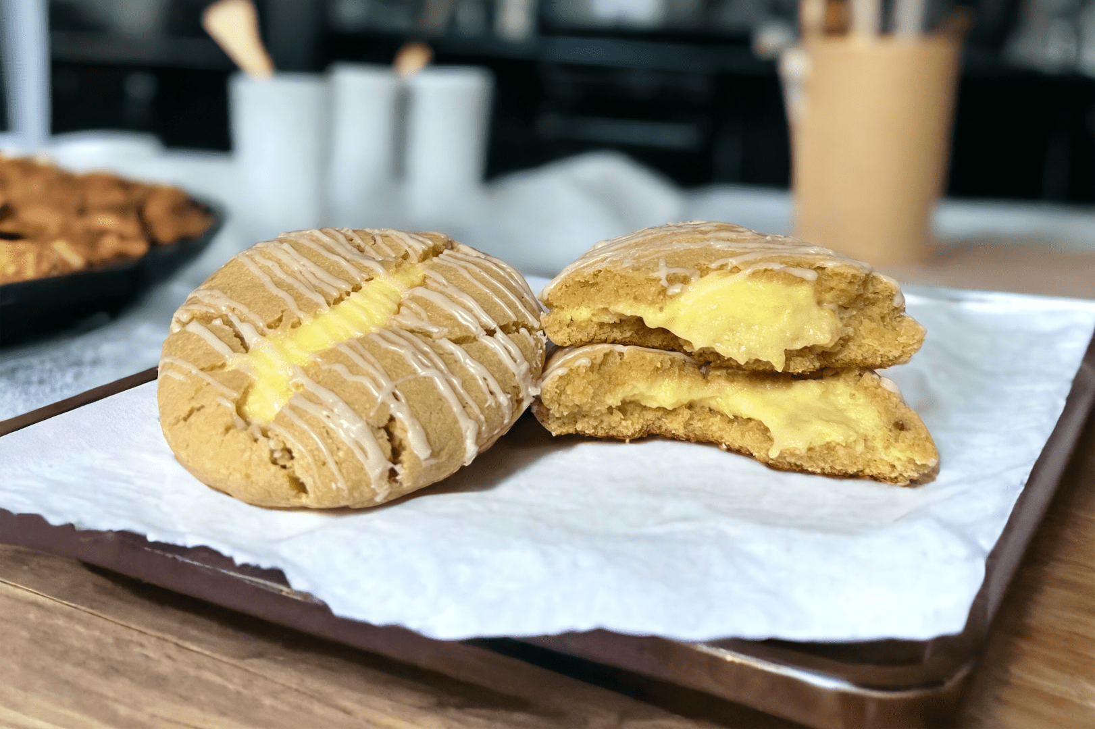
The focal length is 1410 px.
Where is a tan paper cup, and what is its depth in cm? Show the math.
Location: (873, 144)
Edge pixels: (858, 257), (890, 38)
Span in pixels = √((890 − 858)² + (257 − 38)²) = 221 px
Actual span ≈ 10.1 cm
Distance = focal length × actual span / span in pixels = 1410 × 10.1 / 221 = 64.4 cm
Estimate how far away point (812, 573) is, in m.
0.32
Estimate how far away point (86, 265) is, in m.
0.47
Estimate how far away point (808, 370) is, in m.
0.39
